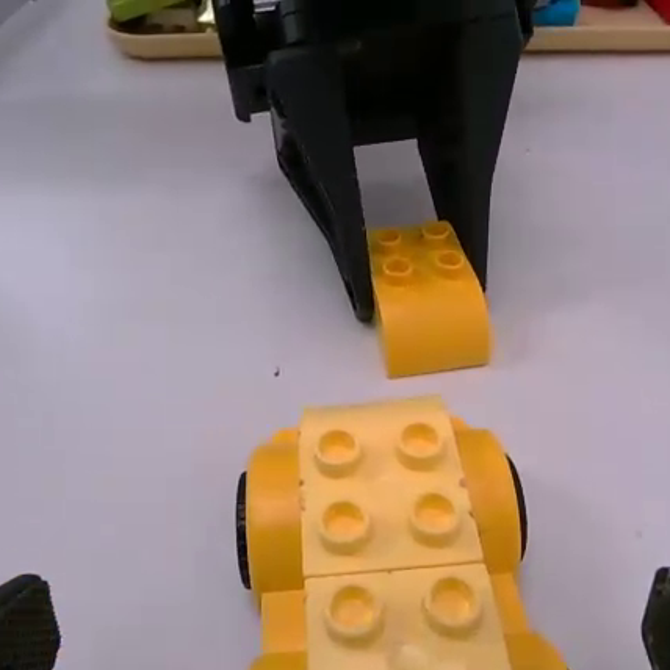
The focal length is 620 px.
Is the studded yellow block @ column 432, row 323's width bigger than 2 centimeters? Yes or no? yes
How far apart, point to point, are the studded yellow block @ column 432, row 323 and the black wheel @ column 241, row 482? 8.0 centimeters
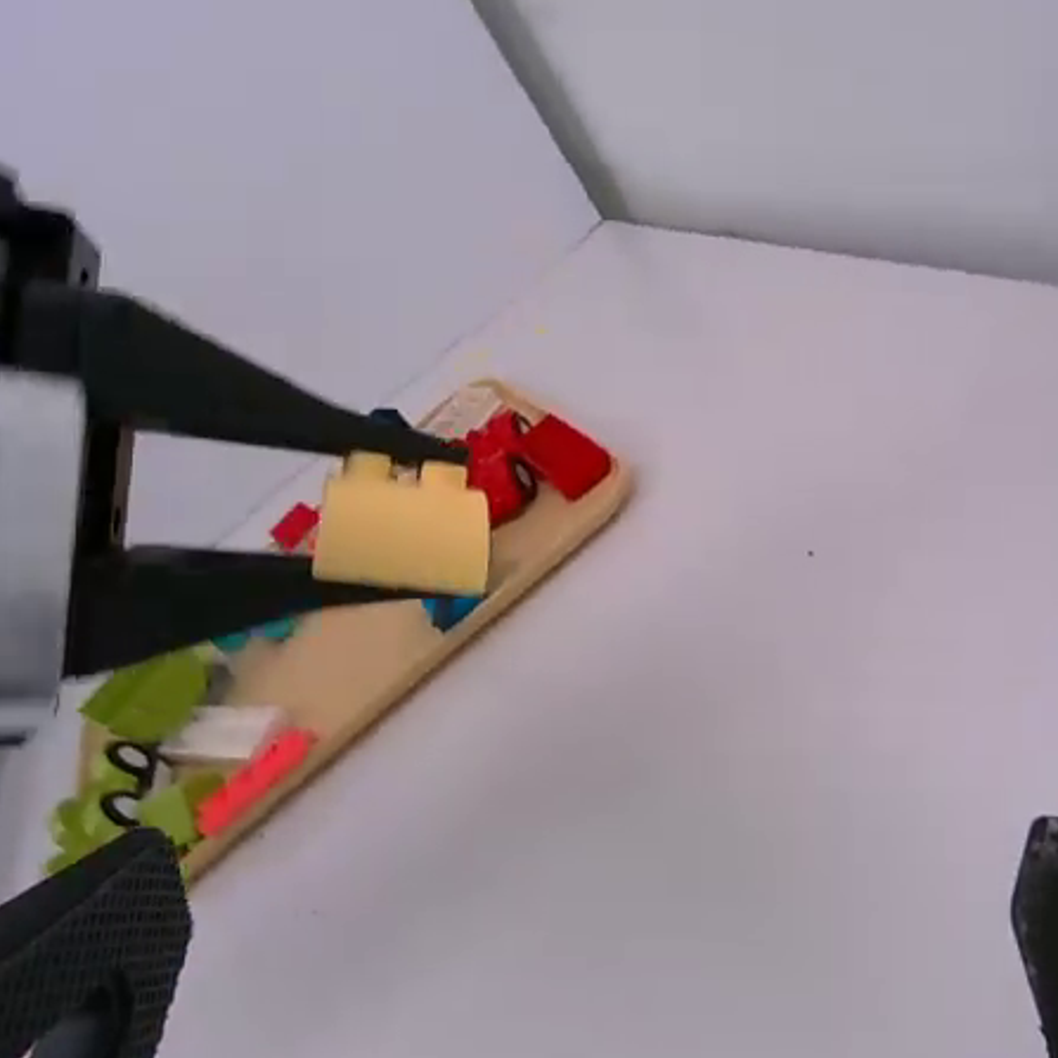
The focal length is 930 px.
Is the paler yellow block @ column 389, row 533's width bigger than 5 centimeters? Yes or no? no
